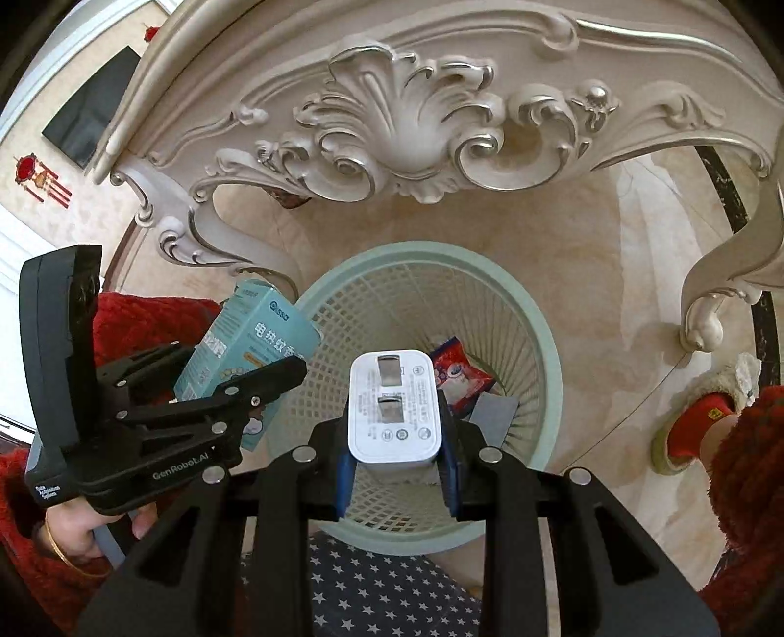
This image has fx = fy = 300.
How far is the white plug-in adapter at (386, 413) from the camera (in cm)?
9.3
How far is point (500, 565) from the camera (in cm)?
4.0
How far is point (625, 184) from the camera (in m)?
0.415
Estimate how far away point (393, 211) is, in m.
0.588
